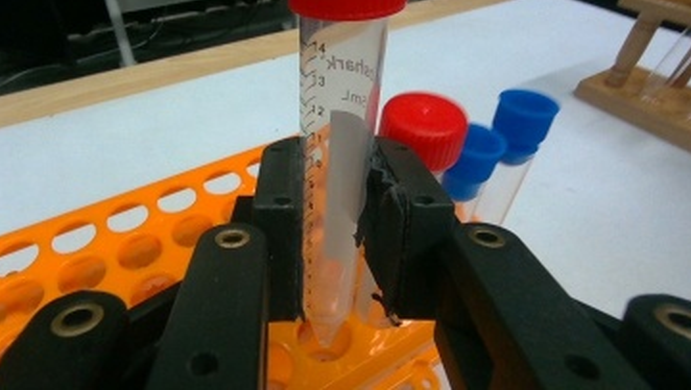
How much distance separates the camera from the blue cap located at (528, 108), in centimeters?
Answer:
approx. 11.9 cm
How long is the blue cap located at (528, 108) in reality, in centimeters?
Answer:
approx. 2.2 cm
